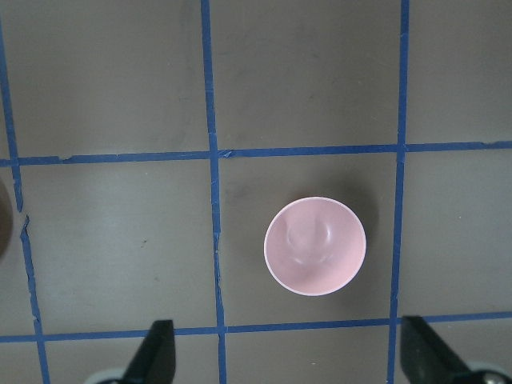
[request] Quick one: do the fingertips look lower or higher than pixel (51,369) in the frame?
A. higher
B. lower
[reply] A
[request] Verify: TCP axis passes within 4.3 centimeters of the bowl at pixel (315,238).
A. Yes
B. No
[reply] B
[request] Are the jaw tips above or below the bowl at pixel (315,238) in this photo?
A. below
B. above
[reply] A
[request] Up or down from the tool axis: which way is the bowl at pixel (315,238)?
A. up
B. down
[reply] B
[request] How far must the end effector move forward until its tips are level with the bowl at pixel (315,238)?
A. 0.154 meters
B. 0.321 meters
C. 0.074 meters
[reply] B
